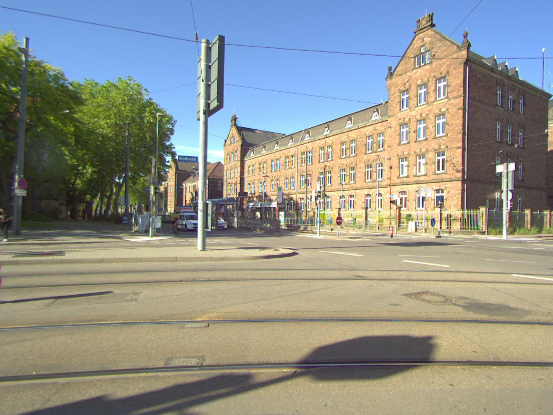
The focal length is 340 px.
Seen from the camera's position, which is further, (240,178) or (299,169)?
(240,178)

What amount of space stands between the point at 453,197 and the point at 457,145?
5.14m

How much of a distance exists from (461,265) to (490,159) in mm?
34256

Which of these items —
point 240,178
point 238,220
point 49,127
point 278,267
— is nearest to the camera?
point 278,267

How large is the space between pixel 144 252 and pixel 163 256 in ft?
1.76

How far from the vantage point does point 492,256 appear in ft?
38.0

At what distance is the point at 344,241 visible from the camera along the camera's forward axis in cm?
1698

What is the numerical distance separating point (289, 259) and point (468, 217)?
32.1 metres

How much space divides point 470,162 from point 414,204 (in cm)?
699

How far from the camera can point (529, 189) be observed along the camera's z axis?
42.9 m

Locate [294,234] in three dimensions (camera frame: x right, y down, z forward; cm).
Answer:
(116, 166, 2140)

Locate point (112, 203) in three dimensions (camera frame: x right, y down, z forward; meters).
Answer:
(-23.01, -0.54, 47.79)

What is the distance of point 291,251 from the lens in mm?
11682

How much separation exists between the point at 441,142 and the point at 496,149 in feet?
24.9

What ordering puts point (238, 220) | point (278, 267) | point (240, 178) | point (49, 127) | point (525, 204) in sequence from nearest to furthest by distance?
point (278, 267) → point (49, 127) → point (238, 220) → point (525, 204) → point (240, 178)

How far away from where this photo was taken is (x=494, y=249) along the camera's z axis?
14463 millimetres

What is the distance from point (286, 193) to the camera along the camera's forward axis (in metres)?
63.3

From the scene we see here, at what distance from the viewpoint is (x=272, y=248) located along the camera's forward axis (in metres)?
11.3

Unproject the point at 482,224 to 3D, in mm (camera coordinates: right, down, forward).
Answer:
(19983, 1548, 33026)

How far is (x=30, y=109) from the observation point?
890 inches

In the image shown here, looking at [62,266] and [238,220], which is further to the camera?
[238,220]

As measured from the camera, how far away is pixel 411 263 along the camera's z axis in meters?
9.90

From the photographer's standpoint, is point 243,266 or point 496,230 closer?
point 243,266
